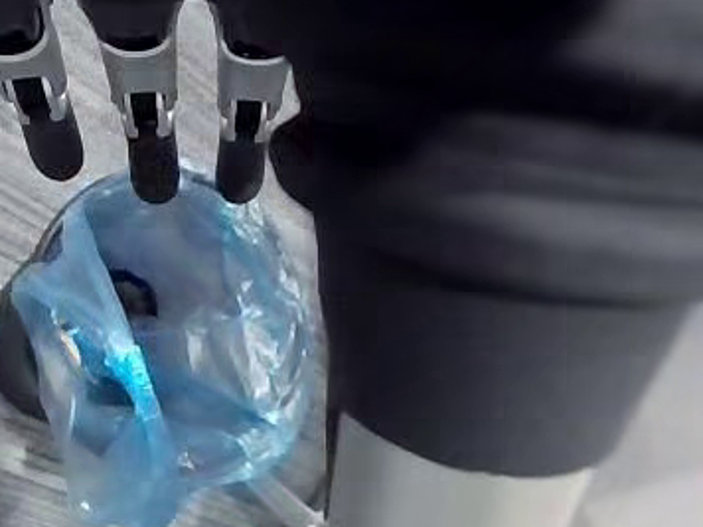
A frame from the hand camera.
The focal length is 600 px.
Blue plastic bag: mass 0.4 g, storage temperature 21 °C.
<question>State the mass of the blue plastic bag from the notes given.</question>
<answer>The blue plastic bag has a mass of 0.4 g.</answer>
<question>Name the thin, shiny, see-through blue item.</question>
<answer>A plastic bag</answer>
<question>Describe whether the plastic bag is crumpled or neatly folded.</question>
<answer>The plastic bag is crumpled.</answer>
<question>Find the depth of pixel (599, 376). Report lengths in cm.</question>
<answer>7.1 centimeters</answer>
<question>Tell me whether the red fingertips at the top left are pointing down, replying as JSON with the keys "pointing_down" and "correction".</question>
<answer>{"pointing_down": true, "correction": "The fingertips are black, not red."}</answer>
